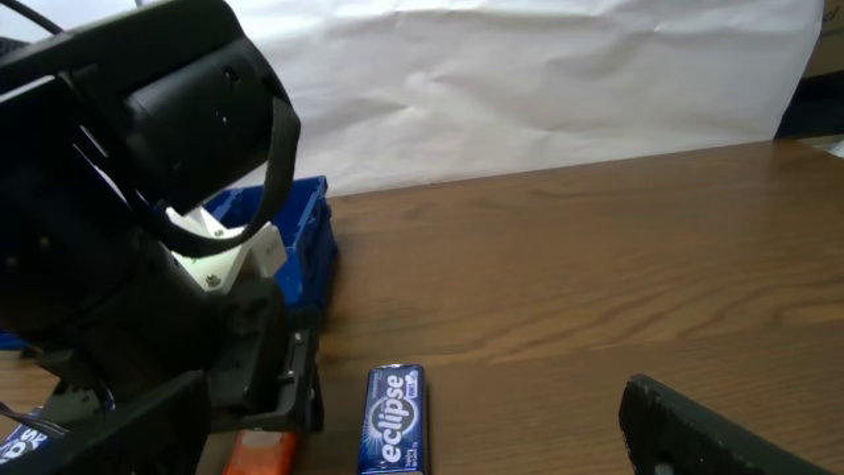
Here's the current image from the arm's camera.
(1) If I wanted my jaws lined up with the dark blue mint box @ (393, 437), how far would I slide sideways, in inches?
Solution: For the dark blue mint box @ (393, 437): 0.7 in to the left.
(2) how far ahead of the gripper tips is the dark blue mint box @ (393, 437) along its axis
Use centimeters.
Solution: It's 9.7 cm.
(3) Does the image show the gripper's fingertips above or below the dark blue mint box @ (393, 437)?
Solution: In the image, the gripper's fingertips are above the dark blue mint box @ (393, 437).
